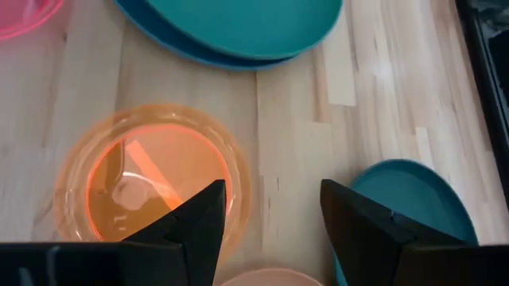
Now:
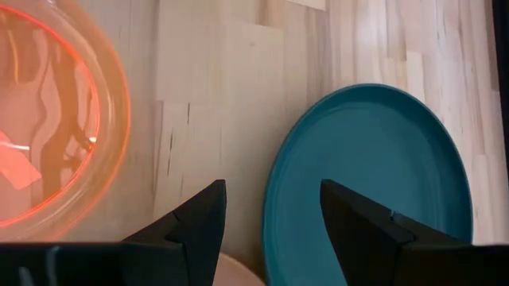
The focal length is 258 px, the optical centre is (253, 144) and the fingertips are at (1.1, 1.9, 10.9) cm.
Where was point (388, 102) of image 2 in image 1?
[406, 169]
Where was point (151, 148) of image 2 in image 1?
[258, 208]
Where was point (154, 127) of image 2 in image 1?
[259, 193]
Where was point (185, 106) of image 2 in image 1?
[276, 179]
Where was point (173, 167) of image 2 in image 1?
[271, 220]
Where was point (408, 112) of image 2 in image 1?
[421, 175]
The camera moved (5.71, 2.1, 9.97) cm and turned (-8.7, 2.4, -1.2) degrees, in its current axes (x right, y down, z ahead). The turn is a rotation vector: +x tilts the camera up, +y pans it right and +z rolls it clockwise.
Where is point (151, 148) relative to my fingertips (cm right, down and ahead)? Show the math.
Same point in image 1: (258, 208)
Lens distortion: small
Corrected for the turn = (258, 208) rotated by (8.7, -2.4, 1.2) degrees = (246, 168)
Disparity in x = 246 − 151 = 95 px
Pixels from centre = 246 − 253 = -7 px
Depth = (focal length × move right − pixels from centre × move ahead) / disparity = (258 × 5.71 − (-7) × 9.97) / 95 = (1473.18 − (-69.79)) / 95 = 1542.97 / 95 = 16.2 cm
Right of the camera = (x − centre x) × depth / focal length = (151 − 253) × 16.2 / 258 = -6.4 cm
Down from the camera = (y − centre y) × depth / focal length = (148 − 144) × 16.2 / 258 = 0.3 cm
From the fingertips = (right, down, depth) − fingertips = (-6.4, 0.3, 16.2) − (1.1, 1.9, 10.9) = (-7.5, -1.6, 5.3) cm
Between the fingers? no
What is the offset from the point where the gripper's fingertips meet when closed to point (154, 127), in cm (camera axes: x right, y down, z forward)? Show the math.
Same point in image 1: (259, 193)
Lens distortion: small
Corrected for the turn = (259, 193) rotated by (8.7, -2.4, 1.2) degrees = (248, 153)
Disparity in x = 248 − 154 = 94 px
Pixels from centre = 248 − 253 = -5 px
Depth = (focal length × move right − pixels from centre × move ahead) / disparity = (258 × 5.71 − (-5) × 9.97) / 94 = (1473.18 − (-49.85)) / 94 = 1523.03 / 94 = 16.2 cm
Right of the camera = (x − centre x) × depth / focal length = (154 − 253) × 16.2 / 258 = -6.2 cm
Down from the camera = (y − centre y) × depth / focal length = (127 − 144) × 16.2 / 258 = -1.1 cm
From the fingertips = (right, down, depth) − fingertips = (-6.2, -1.1, 16.2) − (1.1, 1.9, 10.9) = (-7.3, -3.0, 5.3) cm
Between the fingers? no
